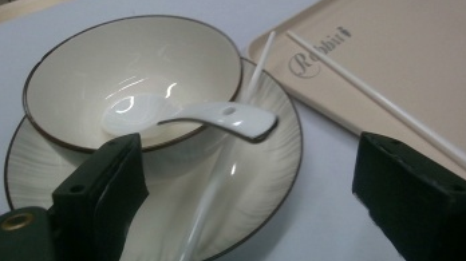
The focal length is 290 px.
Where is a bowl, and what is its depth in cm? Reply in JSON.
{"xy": [164, 56], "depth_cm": 20.1}
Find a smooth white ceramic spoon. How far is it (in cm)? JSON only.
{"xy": [143, 111], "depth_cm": 19.7}
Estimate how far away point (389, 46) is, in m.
0.292
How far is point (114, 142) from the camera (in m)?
0.089
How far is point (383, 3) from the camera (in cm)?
34.7
